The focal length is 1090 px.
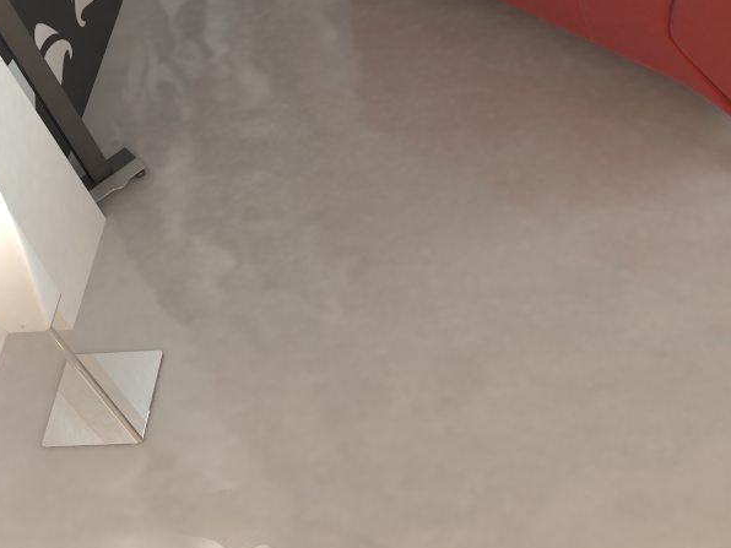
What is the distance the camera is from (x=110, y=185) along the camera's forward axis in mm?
3395

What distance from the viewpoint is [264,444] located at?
109 inches

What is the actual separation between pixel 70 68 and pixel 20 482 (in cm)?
143

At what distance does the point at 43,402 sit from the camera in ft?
9.86

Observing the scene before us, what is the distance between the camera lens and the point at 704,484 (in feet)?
8.01

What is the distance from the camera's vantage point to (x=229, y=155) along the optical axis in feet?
11.2

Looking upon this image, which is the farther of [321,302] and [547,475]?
[321,302]

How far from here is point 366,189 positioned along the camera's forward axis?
3.21 m

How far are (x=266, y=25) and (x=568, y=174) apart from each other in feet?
4.24

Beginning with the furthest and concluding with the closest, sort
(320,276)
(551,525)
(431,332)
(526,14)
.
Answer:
(526,14) > (320,276) > (431,332) > (551,525)

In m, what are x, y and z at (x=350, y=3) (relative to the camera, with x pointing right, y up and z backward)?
(-0.05, 0.94, -3.74)

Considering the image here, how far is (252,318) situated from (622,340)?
1.01 m

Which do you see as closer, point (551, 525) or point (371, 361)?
point (551, 525)

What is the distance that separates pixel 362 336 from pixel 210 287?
19.6 inches

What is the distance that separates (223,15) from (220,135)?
1.97ft

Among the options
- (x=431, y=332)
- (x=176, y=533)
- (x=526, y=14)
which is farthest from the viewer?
(x=526, y=14)

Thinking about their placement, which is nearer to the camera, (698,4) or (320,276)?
(698,4)

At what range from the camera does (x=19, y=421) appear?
299 cm

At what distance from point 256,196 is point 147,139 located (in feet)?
1.64

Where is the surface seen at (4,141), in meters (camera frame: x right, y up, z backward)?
(-0.92, 0.34, -2.85)

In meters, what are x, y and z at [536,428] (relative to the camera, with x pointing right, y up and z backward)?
(0.41, -0.37, -2.62)

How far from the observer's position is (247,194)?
3302 mm

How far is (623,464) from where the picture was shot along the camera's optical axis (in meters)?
2.52
